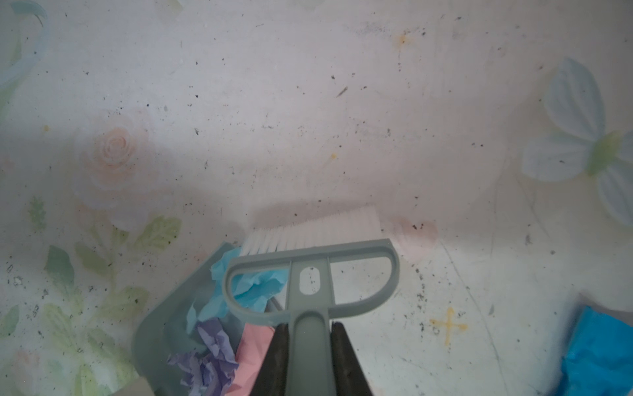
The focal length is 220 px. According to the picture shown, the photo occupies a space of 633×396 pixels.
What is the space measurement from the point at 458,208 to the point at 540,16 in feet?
0.466

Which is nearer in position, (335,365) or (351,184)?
(335,365)

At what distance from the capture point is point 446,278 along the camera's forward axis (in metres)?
0.168

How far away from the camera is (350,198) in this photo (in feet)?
0.590

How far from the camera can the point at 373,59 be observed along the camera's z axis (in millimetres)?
180

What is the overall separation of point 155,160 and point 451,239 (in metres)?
0.264

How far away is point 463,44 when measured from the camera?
17.0 cm

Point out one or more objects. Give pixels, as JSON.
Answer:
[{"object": "brush", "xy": [310, 255]}, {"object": "light blue scrap", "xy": [246, 291]}]

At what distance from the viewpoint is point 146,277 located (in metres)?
0.207

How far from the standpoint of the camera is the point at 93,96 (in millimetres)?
221

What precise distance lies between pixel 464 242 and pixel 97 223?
0.328 meters

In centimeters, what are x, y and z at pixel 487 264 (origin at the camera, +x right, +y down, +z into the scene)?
(13.1, 3.8, 16.4)

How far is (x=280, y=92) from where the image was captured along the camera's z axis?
7.54 inches

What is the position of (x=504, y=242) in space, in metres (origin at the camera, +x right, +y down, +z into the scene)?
(0.143, 0.023, 0.162)

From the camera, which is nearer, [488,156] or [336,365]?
[336,365]

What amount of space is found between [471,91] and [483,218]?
0.090 m

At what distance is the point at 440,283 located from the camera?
0.168 meters
